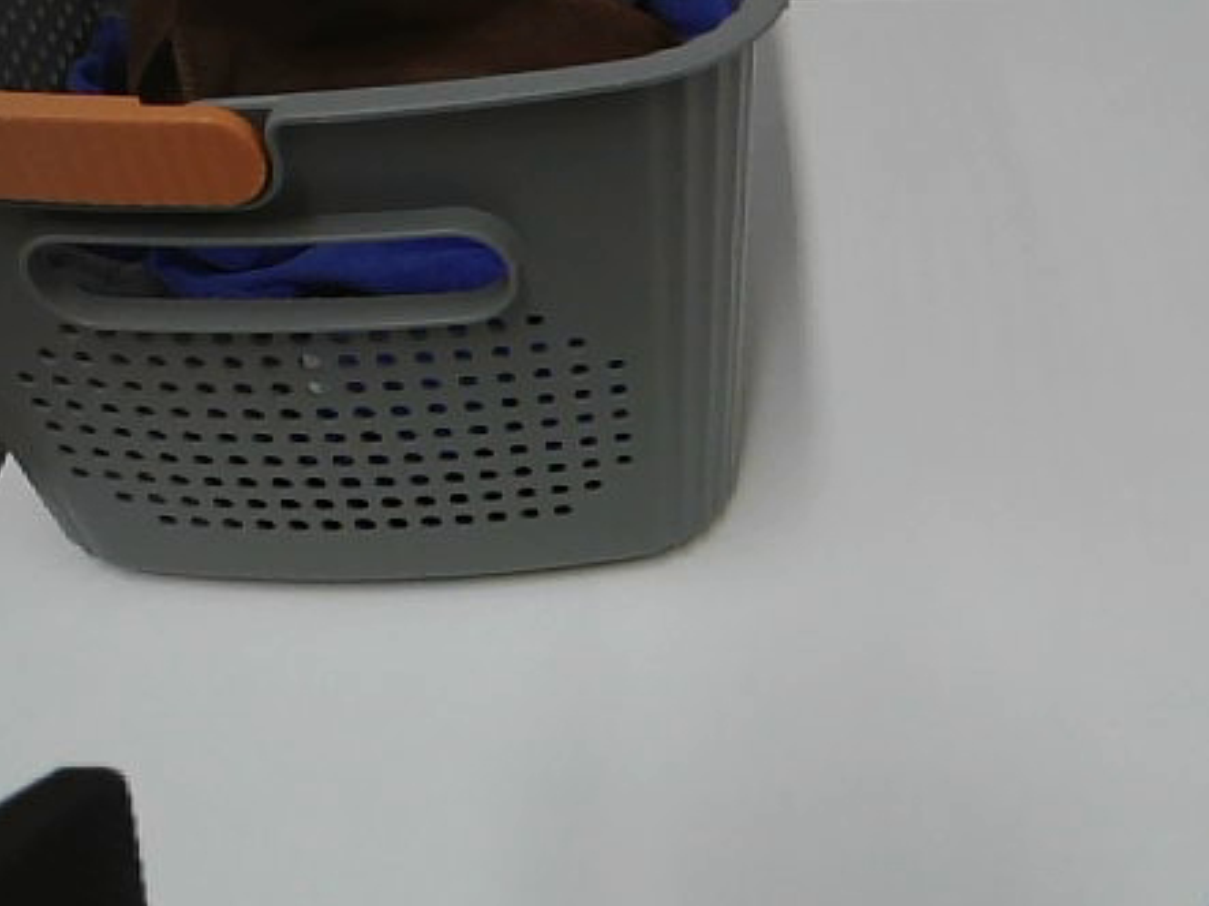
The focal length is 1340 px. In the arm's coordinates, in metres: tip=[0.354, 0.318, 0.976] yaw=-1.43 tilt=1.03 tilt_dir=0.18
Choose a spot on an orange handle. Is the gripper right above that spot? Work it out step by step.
Orange handle: at (34, 145)
Spot straight below the gripper: below the image
Offset right in the image ≈ -0.147 m
Offset up in the image ≈ 0.201 m
Image right, in the arm's axes = (cos(yaw), sin(yaw)) = (cos(-1.43), sin(-1.43)) = (0.140, -0.990)
Image up, in the arm's axes = (-sin(yaw), cos(yaw)) = (0.990, 0.140)
Move = offset right * image right + offset up * image up = -0.147 * (0.140, -0.990) + 0.201 * (0.990, 0.140) = (0.178, 0.174) m
Target = tip + move = (0.354, 0.318) + (0.178, 0.174) = (0.532, 0.492) m
Distance to move = sqrt(0.178^2 + 0.174^2) = 0.249 m
Lined up (within 0.02 m)? 0.249 >= 0.02, so no
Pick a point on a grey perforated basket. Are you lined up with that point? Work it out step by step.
Grey perforated basket: at (386, 432)
Spot straight below the gripper: below the image
Offset right in the image ≈ -0.091 m
Offset up in the image ≈ 0.210 m
Image right, in the arm's axes = (cos(yaw), sin(yaw)) = (cos(-1.43), sin(-1.43)) = (0.140, -0.990)
Image up, in the arm's axes = (-sin(yaw), cos(yaw)) = (0.990, 0.140)
Move = offset right * image right + offset up * image up = -0.091 * (0.140, -0.990) + 0.210 * (0.990, 0.140) = (0.195, 0.119) m
Target = tip + move = (0.354, 0.318) + (0.195, 0.119) = (0.549, 0.437) m
Distance to move = sqrt(0.195^2 + 0.119^2) = 0.228 m
Lined up (within 0.02 m)? 0.228 >= 0.02, so no
